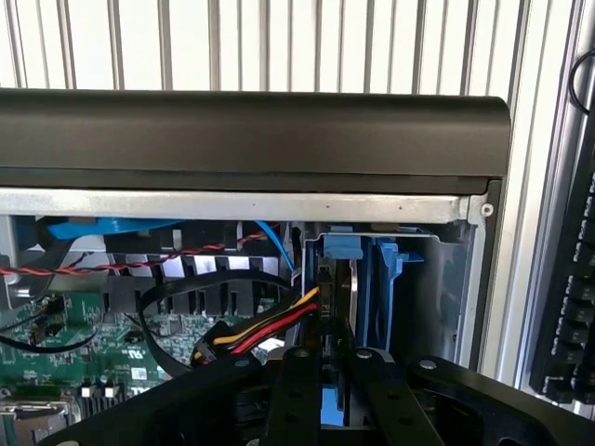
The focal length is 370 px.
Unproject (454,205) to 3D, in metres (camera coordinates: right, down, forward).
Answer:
(0.061, -0.008, 0.142)

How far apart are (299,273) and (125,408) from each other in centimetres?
12.1

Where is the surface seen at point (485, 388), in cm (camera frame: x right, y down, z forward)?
(4.7, 4.0, 9.0)

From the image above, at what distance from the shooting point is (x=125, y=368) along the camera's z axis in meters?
0.329

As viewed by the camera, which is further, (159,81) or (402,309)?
(159,81)

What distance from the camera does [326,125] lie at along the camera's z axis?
0.446ft

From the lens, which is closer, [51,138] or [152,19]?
[51,138]

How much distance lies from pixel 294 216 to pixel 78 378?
1.016 feet

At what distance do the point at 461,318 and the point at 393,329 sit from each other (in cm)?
6.2

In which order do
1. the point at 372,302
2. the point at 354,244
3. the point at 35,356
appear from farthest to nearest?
1. the point at 35,356
2. the point at 372,302
3. the point at 354,244

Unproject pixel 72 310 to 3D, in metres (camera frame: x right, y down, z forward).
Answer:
(-0.197, 0.074, 0.319)

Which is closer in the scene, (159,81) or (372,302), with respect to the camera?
(372,302)

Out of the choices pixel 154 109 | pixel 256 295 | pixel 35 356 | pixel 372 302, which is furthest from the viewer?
pixel 35 356

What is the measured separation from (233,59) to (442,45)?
169mm

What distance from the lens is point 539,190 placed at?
0.316 metres

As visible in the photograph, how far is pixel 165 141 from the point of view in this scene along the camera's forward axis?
0.451 feet

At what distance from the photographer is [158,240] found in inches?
8.58

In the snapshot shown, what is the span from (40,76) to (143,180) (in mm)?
245

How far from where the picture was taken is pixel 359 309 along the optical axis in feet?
0.693

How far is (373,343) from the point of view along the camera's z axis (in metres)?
0.212

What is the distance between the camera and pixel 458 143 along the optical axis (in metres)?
0.136

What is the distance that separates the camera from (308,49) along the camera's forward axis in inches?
11.62

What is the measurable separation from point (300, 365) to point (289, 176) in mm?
70
